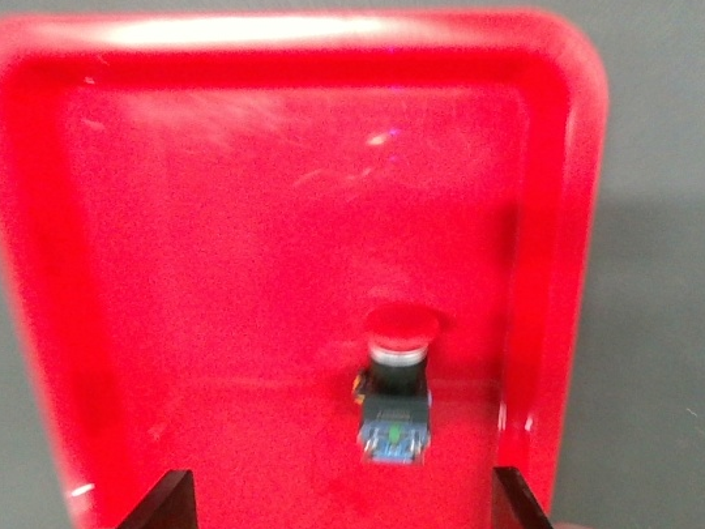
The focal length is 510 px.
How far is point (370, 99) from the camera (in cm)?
22.7
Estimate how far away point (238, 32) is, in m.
0.198
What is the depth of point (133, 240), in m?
0.256
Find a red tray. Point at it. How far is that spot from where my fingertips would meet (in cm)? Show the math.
Where the fingertips would meet: pixel (345, 501), depth ≈ 16.4 cm
Red tray: pixel (209, 190), depth ≈ 24.5 cm
Ahead = object depth - fingertip depth = 24.5 - 16.4 = 8.1 cm
Right of the fingertips ≈ -7.1 cm
Down from the fingertips ≈ -12.1 cm
Distance = √(ahead² + right² + down²) = √(8.1² + (-7.1)² + (-12.1)²) = 16.2 cm
